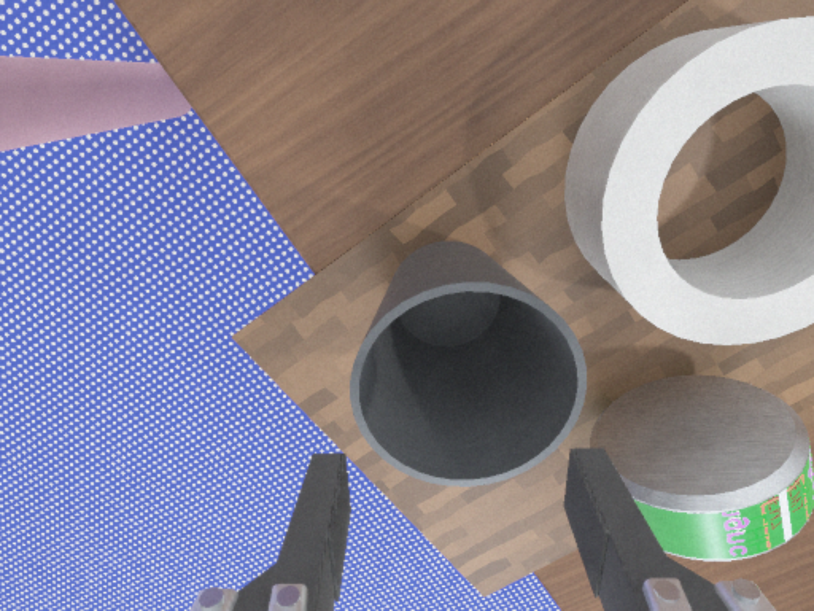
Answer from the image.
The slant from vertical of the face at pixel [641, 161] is 90°.
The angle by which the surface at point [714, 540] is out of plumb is 72°.
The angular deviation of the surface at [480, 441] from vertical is 8°.
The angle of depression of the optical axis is 67°.
